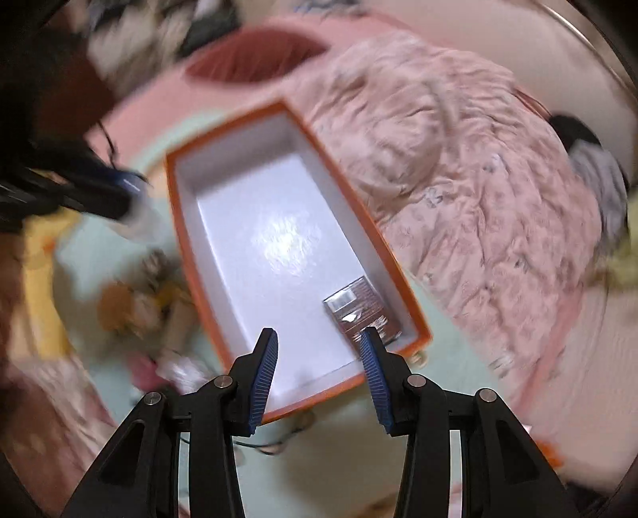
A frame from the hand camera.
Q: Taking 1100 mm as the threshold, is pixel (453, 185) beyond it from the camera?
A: Nope
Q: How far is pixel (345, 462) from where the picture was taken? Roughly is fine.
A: 174 mm
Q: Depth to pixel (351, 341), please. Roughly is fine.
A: 191 mm
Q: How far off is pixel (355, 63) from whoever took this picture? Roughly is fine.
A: 518 mm
